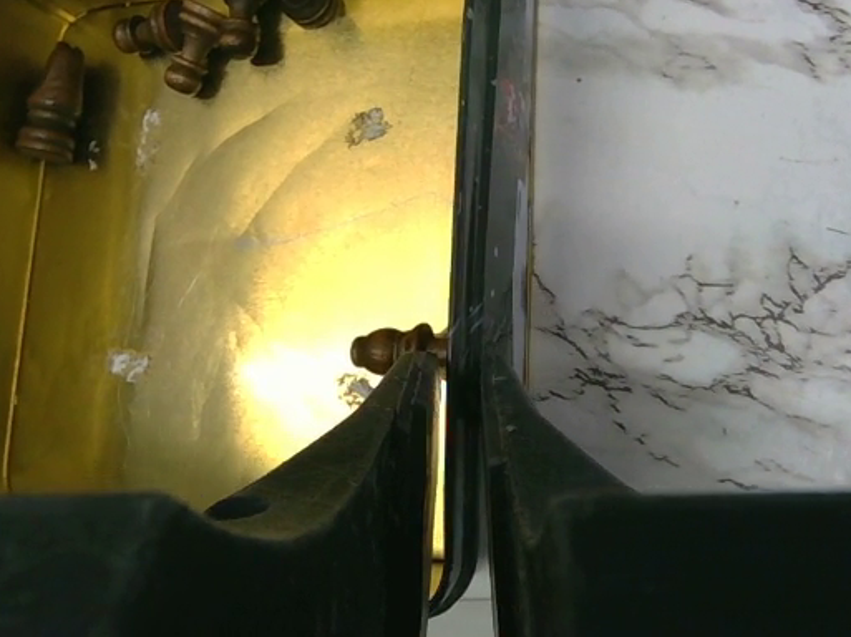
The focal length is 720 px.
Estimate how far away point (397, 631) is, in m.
0.090
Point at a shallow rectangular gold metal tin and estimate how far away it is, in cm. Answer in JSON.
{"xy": [120, 306], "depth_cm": 22.9}
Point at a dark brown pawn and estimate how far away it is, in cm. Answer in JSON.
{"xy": [57, 98], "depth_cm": 22.4}
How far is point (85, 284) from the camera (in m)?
0.230
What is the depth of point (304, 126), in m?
0.219
